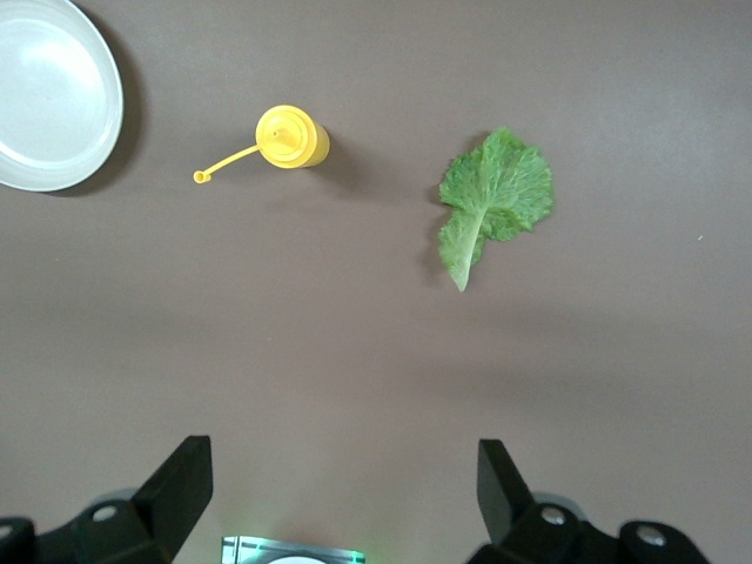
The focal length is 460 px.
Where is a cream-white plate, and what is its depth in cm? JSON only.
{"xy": [47, 94], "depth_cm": 46.9}
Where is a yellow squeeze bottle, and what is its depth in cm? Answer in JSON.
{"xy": [291, 136], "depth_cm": 34.4}
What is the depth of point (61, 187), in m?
0.476
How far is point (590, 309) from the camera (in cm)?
54.2
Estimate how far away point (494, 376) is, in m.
0.563
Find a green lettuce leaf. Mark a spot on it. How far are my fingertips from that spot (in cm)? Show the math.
Where the fingertips would meet: at (349, 449), depth ≈ 16.4 cm
Green lettuce leaf: at (494, 200), depth ≈ 48.6 cm
Ahead = object depth - fingertip depth = 48.6 - 16.4 = 32.2 cm
Right of the fingertips ≈ 13.4 cm
Down from the fingertips ≈ -15.0 cm
Straight-line distance = sqrt(ahead^2 + right^2 + down^2) = sqrt(32.2^2 + 13.4^2 + (-15.0)^2) = 38.0 cm
